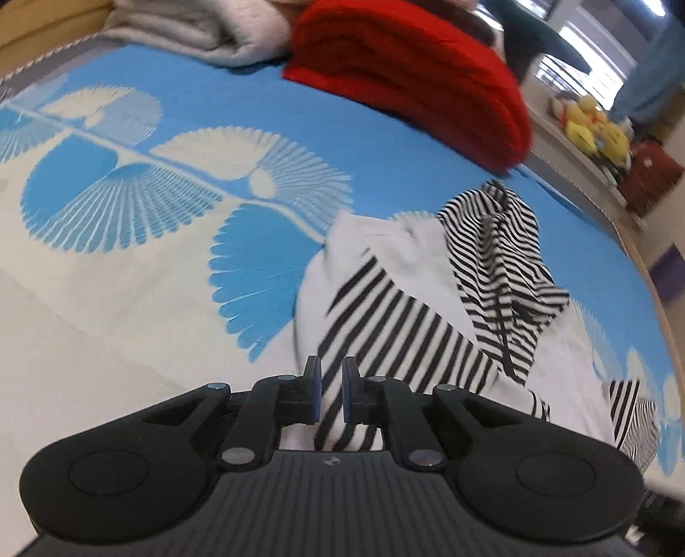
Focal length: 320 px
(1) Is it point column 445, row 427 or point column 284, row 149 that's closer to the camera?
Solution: point column 445, row 427
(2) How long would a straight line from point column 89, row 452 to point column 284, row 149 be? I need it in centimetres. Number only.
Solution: 42.5
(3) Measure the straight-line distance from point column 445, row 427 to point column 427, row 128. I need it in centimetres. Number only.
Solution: 68.0
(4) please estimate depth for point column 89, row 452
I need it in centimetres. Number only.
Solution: 4.7
